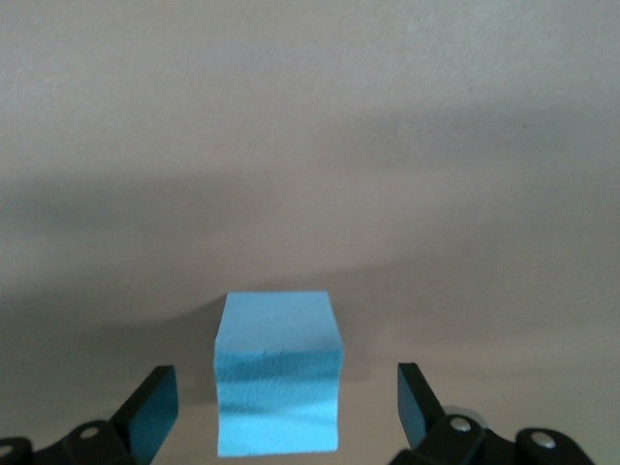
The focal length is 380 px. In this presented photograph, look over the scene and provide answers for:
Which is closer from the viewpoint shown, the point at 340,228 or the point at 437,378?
the point at 340,228

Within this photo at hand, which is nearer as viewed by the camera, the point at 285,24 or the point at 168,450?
the point at 285,24

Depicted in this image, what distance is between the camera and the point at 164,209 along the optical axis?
0.202m

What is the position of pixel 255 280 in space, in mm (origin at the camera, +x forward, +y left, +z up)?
(219, 33, -27)

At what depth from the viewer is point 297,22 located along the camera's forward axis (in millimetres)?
182

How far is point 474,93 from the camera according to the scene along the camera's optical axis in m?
0.199

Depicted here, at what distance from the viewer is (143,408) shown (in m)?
0.120

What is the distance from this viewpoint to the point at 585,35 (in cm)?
19.6

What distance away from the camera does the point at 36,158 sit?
0.616ft

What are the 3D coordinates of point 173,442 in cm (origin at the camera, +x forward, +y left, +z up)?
(24.5, 9.1, -13.7)

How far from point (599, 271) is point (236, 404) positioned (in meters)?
0.236

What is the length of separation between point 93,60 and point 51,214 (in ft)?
0.269

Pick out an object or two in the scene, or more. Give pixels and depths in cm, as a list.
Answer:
- blue block (278, 383): 16.8 cm

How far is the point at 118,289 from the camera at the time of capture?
21.2cm

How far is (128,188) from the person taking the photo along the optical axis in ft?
0.645

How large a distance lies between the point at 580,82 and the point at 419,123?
0.301 feet

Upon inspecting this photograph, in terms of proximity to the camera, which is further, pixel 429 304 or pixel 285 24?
pixel 429 304

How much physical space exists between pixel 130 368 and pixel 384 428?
172 mm
